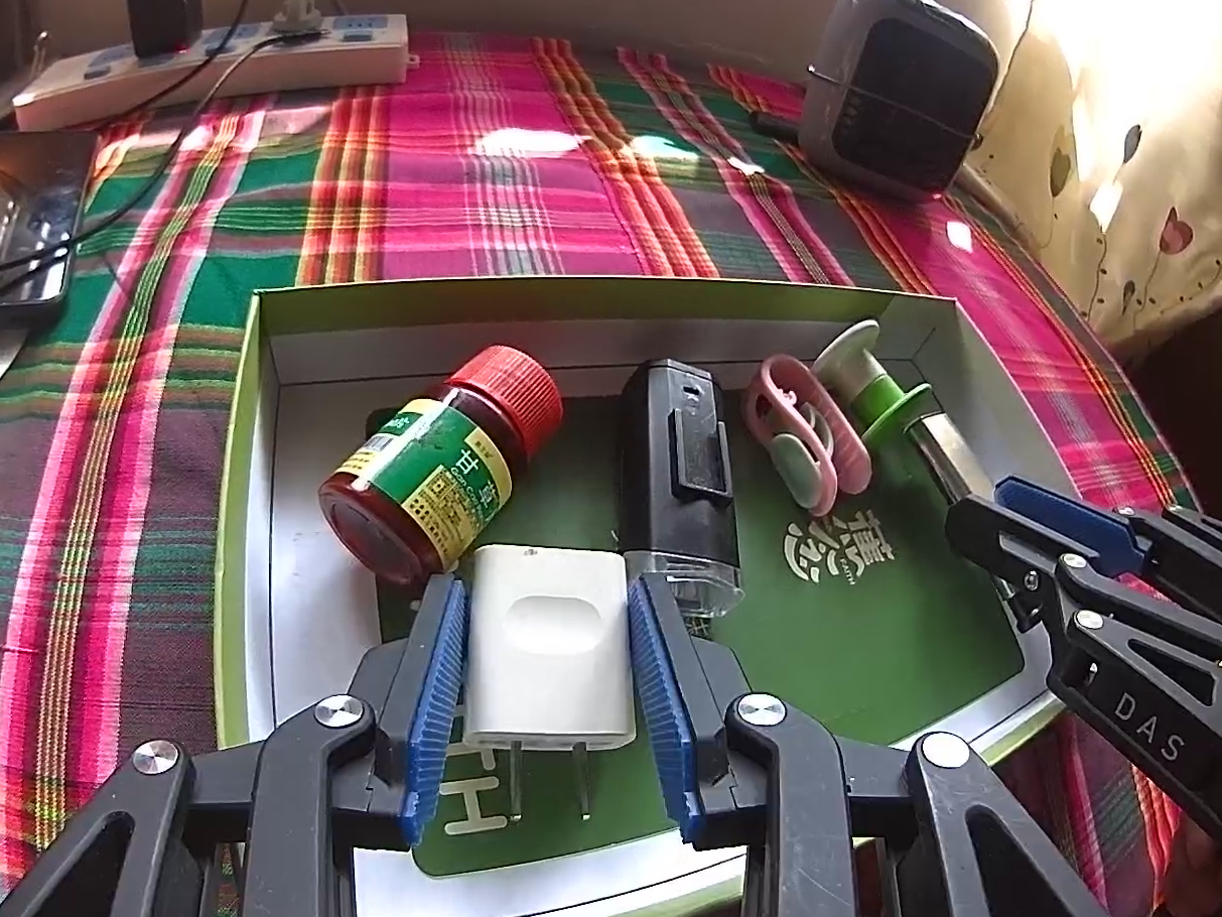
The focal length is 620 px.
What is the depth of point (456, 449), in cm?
12.5
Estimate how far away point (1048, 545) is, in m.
0.13
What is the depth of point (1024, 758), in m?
0.13
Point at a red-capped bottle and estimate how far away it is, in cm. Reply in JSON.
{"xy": [443, 474], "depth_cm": 12.2}
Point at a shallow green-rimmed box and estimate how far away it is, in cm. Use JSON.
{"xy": [239, 474], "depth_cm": 11.6}
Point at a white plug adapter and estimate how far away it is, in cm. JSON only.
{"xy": [550, 654], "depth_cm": 11.3}
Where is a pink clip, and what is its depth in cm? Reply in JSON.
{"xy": [801, 433], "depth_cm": 16.4}
